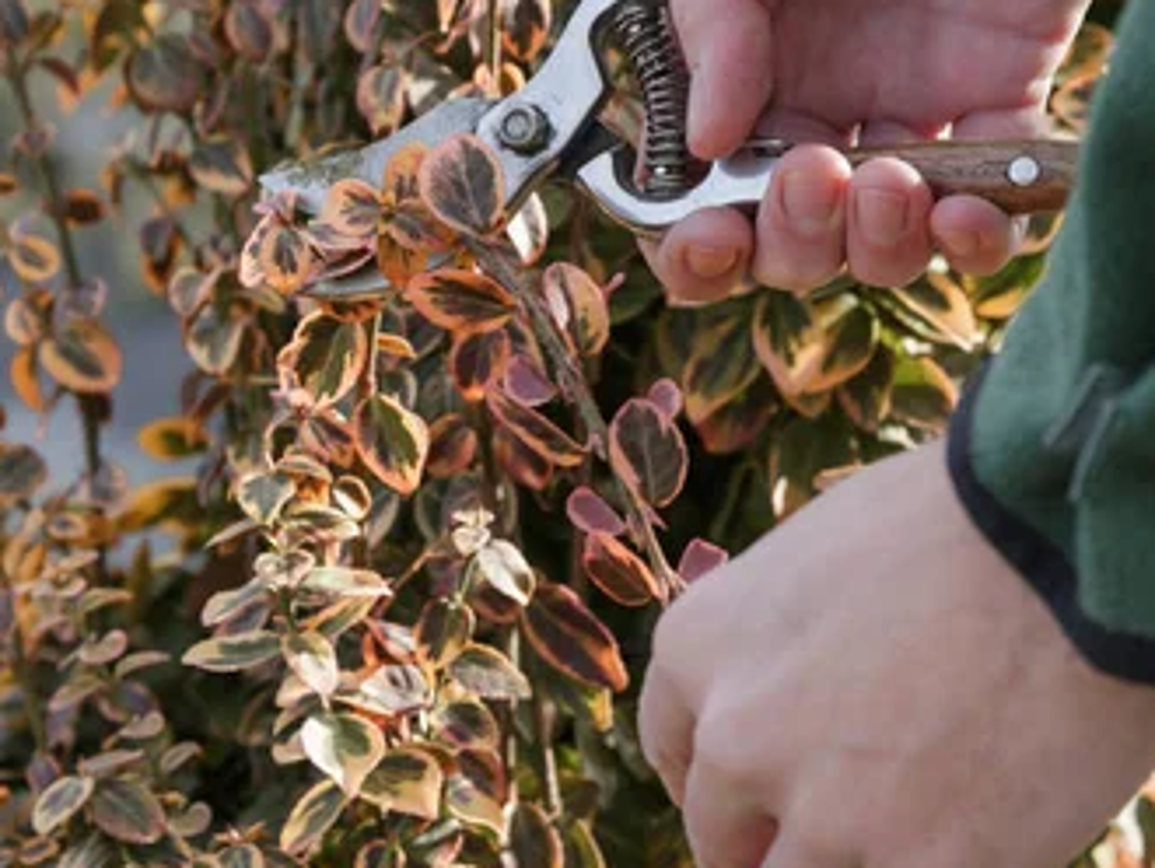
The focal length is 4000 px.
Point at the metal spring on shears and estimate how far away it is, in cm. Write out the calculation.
Location: (656, 92)
Opposite edges: (642, 1), (677, 194)
Apparent span = √((677 - 642)² + (194 - 1)²) = 196 px
Actual span ≈ 4.5 cm
Depth = focal length · actual span / apparent span = 4000 · 4.5 / 196 = 91.8 cm
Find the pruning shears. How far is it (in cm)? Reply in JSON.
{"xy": [663, 75], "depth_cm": 92.4}
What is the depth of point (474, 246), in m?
0.893
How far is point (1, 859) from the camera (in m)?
0.992
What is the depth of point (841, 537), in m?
0.720
